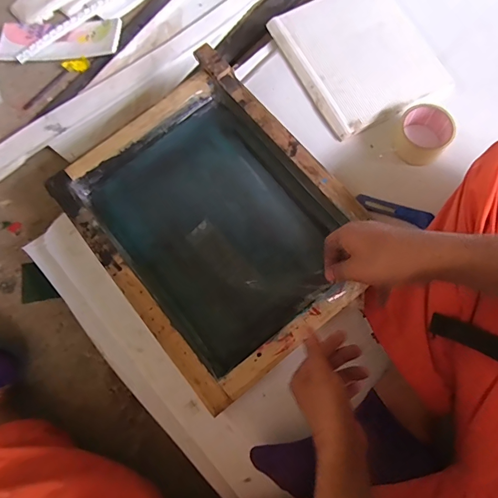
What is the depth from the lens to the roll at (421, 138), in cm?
64.4
